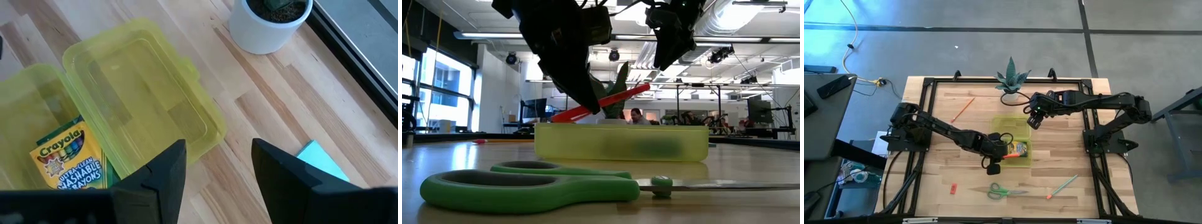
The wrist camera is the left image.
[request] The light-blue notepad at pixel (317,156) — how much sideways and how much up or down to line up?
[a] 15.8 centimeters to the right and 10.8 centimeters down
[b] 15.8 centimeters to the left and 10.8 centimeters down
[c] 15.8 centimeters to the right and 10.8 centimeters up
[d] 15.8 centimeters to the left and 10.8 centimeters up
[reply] [a] 15.8 centimeters to the right and 10.8 centimeters down
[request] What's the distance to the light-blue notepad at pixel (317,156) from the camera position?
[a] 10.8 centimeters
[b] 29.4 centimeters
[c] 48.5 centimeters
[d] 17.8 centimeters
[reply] [b] 29.4 centimeters
